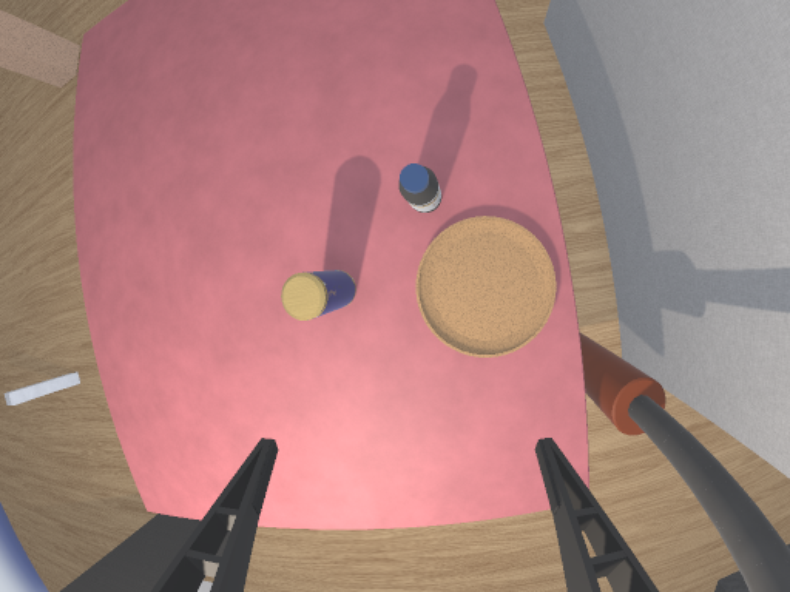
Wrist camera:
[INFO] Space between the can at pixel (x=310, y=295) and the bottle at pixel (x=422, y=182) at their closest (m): 0.13 metres
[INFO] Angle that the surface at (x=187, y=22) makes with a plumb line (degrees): 90°
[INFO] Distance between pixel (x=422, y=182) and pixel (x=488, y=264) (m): 0.17 metres
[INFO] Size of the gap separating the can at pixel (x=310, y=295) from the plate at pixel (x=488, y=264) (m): 0.08 metres
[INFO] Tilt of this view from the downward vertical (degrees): 11°
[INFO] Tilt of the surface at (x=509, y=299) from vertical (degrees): 90°
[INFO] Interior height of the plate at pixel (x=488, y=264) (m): 0.01 metres
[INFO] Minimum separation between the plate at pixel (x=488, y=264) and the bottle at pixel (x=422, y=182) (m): 0.03 metres
